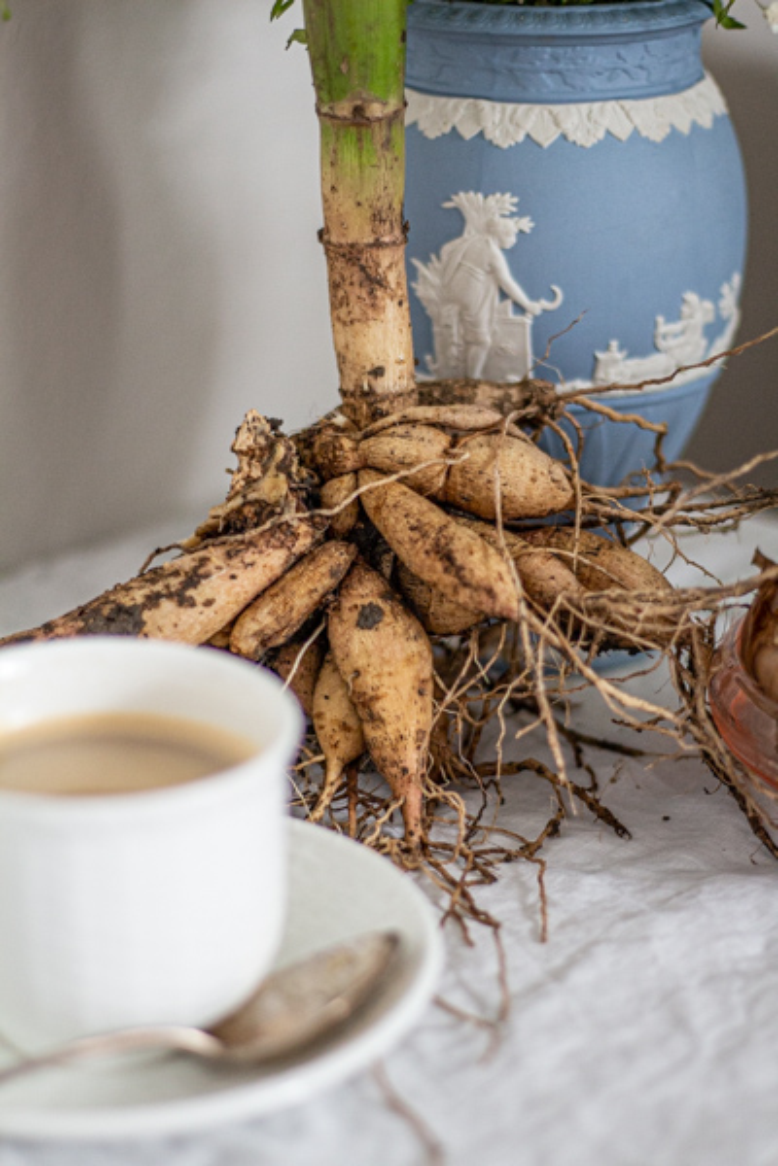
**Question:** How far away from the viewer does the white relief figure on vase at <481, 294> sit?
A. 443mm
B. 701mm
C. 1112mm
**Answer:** B. 701mm

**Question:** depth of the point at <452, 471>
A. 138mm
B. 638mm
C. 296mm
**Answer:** B. 638mm

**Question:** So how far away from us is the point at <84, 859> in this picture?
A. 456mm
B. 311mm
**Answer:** A. 456mm

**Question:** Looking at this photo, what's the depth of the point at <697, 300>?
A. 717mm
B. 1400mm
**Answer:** A. 717mm

